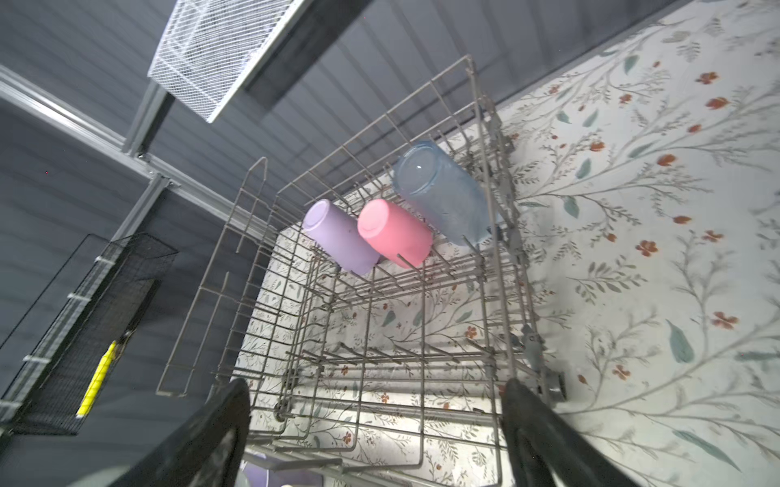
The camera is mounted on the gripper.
Seen in this image, does the gripper lie left or right of the pink cup at (396,234)?
Answer:
left
Which way do we move the lilac cup at (329,225) to line it up with the gripper, right or left in the photo?
Answer:
right
If the gripper travels 50 cm the way it's pointing, do its fingertips stop short of the point level with the pink cup at (396,234)? (yes/no)
Answer:
no
Determine whether a 20 cm forward translation of the gripper leaves the fingertips short of the point level with the lilac cup at (329,225). (yes/no)
Answer:
yes
